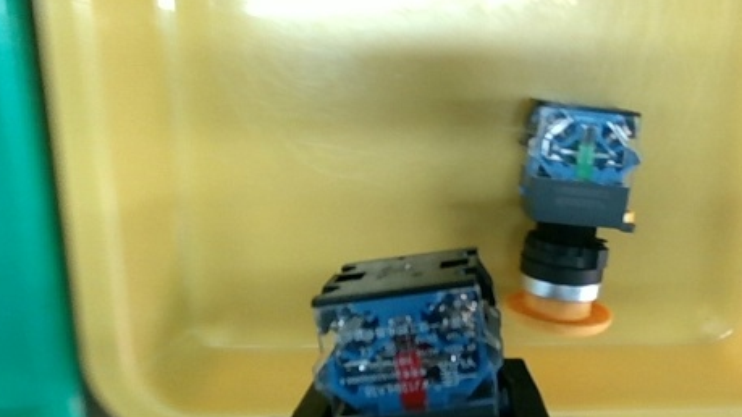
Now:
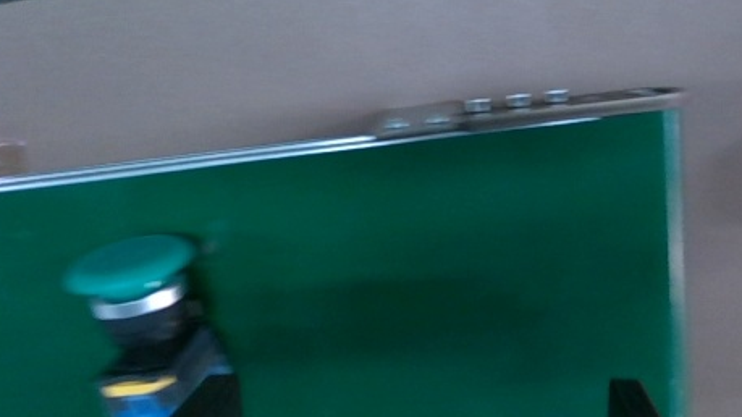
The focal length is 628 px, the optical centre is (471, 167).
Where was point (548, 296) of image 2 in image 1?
out of view
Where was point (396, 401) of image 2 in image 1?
out of view
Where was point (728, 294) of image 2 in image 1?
out of view
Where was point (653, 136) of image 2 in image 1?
out of view
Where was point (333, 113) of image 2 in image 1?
out of view
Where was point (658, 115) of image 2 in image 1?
out of view
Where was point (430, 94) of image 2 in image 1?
out of view
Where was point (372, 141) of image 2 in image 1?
out of view
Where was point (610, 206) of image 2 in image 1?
out of view
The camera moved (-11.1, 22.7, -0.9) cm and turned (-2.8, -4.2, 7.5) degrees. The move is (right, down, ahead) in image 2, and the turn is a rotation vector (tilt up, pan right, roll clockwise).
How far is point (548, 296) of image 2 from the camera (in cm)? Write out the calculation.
In image 1: out of view, so can't triangulate
Depth by eye: about 23.9 cm
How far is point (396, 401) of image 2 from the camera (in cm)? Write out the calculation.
In image 1: out of view, so can't triangulate
Depth by eye: about 24.6 cm
